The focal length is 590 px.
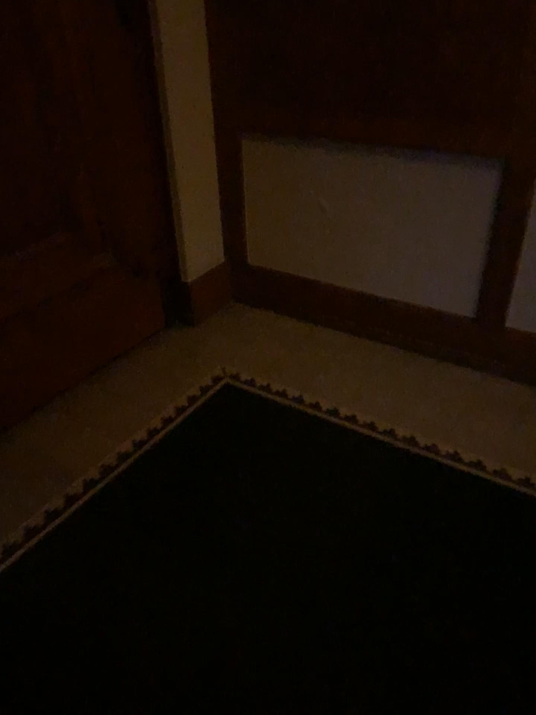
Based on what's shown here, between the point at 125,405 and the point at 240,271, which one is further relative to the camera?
the point at 240,271

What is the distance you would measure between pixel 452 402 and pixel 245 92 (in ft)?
5.15

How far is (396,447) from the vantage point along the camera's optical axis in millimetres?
2141

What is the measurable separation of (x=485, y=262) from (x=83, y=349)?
5.44 feet

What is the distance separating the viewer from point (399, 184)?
238 centimetres

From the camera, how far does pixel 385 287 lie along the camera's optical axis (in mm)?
2633

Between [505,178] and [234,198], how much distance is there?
126 cm

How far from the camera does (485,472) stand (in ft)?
6.58

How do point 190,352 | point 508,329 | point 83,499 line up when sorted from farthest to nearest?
point 190,352
point 508,329
point 83,499

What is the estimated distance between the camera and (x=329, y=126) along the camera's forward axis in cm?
240

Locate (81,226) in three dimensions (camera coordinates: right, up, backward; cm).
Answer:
(-72, 48, -229)

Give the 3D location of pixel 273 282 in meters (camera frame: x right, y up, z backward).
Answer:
(0.03, 0.34, -2.96)

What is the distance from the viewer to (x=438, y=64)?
207 cm

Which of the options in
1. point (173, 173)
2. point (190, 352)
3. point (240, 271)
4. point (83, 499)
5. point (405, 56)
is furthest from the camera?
point (240, 271)

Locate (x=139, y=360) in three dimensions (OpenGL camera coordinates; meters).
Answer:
(-0.58, -0.05, -2.69)

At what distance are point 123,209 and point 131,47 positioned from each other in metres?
0.61

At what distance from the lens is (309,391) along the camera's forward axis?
2.45m

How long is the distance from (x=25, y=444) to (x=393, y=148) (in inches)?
71.0

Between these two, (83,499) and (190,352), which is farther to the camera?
(190,352)

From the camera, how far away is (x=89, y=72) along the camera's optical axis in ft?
6.94

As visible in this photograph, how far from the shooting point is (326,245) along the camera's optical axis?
107 inches

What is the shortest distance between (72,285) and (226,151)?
979 millimetres

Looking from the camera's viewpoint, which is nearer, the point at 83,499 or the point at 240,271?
the point at 83,499
